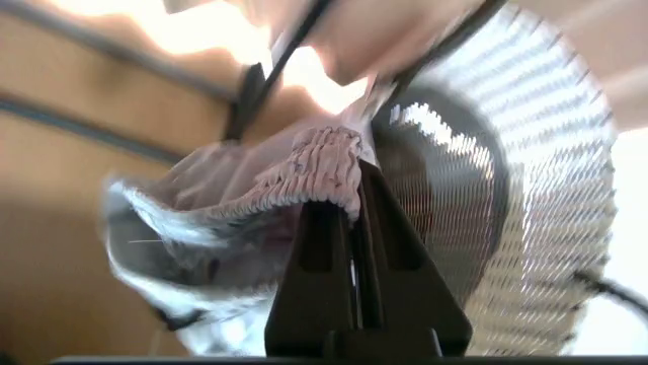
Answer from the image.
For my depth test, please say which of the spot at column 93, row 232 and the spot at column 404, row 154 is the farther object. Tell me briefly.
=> The farther one is the spot at column 404, row 154.
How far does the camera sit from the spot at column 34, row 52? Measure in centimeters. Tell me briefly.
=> The spot at column 34, row 52 sits about 49 centimetres away.
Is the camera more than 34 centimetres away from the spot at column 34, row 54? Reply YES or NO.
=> YES
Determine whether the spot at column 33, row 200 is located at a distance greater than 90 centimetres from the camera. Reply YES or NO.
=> NO
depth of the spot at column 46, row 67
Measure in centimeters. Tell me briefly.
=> Roughly 50 centimetres from the viewpoint.
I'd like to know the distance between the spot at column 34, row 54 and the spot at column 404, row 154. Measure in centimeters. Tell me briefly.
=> It's about 63 centimetres.
